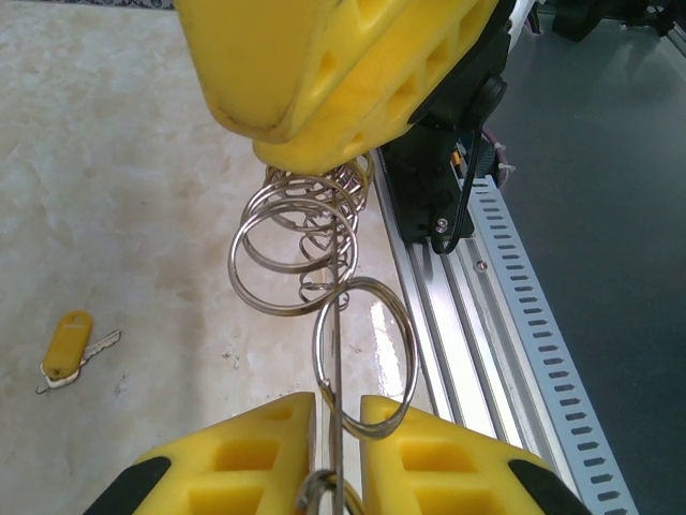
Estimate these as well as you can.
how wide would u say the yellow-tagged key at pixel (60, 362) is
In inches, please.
0.9
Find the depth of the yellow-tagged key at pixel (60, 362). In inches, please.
11.0
